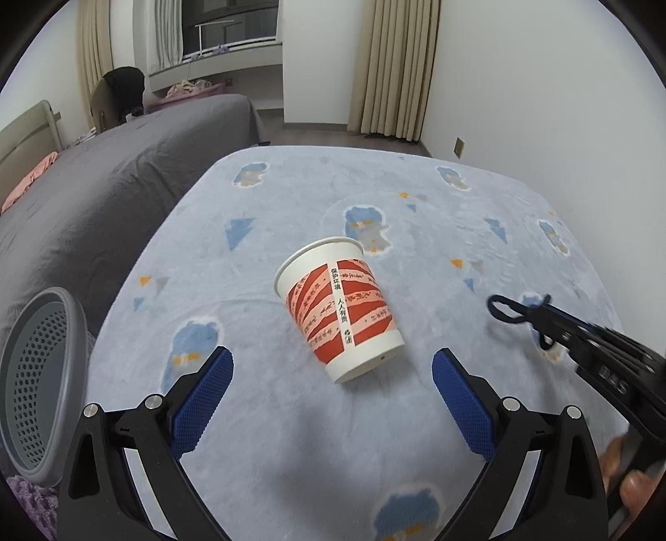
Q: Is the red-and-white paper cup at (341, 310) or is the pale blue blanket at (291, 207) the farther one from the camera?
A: The pale blue blanket is deeper.
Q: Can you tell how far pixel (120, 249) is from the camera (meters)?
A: I'd say 0.420 meters.
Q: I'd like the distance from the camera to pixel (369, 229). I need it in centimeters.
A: I'd estimate 28.5 centimeters.
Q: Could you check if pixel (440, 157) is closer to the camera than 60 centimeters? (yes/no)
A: No
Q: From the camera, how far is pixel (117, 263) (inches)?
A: Around 16.3 inches.
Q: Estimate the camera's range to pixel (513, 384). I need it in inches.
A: Its depth is about 6.6 inches.
